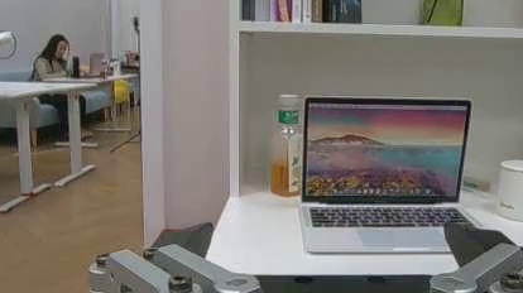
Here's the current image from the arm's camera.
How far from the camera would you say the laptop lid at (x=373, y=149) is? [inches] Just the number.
34.1

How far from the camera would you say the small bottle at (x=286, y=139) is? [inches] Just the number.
37.3

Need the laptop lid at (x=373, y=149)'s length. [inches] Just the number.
11.1

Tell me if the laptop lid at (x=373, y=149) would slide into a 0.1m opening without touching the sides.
no

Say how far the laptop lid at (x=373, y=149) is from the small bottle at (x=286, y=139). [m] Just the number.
0.175

